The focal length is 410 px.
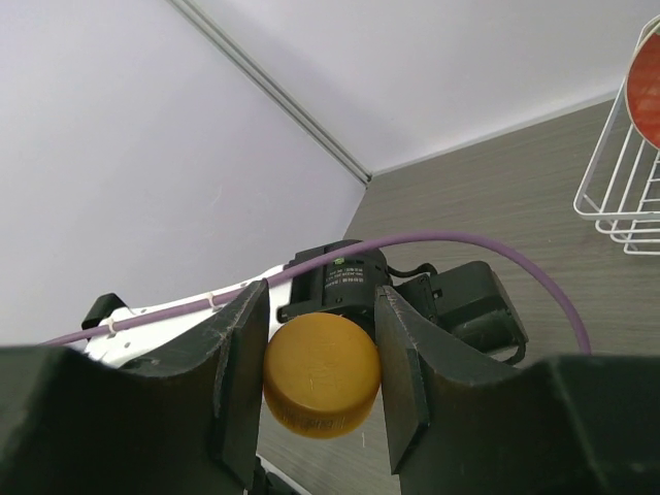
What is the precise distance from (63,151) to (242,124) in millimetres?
371

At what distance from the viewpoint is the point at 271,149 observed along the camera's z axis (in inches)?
38.70

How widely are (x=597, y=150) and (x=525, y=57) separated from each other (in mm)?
302

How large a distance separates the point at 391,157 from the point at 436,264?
423 millimetres

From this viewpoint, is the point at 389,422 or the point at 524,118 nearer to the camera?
the point at 389,422

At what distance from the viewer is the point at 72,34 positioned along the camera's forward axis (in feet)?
2.47

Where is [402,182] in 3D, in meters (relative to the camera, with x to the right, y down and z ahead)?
(0.167, -0.153, 0.950)

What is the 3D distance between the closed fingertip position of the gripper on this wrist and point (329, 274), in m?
0.13

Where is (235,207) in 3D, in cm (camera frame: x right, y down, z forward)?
(-21.8, -8.9, 92.0)

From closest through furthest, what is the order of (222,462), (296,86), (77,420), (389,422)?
(77,420) < (222,462) < (389,422) < (296,86)

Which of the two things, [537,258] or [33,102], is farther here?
[33,102]

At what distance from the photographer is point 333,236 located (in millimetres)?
1073

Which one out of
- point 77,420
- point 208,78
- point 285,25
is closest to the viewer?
point 77,420

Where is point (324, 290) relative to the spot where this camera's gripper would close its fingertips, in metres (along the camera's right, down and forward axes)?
(-0.002, 0.011, 0.121)

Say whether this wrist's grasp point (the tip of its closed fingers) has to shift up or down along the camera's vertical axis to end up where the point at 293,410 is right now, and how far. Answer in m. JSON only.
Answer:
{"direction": "down", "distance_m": 0.030}

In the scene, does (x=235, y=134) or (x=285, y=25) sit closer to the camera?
(x=285, y=25)

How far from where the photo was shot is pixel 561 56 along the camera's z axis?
636 mm

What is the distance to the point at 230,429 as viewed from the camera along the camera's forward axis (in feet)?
0.30

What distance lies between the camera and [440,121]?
86.0 cm

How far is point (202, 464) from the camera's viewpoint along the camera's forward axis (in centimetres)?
7.4

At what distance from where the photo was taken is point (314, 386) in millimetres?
119

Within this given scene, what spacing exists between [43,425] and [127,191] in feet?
2.79

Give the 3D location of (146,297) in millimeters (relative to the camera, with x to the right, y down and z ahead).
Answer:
(-367, 100, 798)

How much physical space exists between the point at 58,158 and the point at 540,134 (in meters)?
0.86

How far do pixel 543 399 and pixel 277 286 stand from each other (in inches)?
10.26

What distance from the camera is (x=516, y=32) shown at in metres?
0.64

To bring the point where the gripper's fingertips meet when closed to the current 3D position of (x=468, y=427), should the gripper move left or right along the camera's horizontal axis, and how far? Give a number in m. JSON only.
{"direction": "right", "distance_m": 0.021}
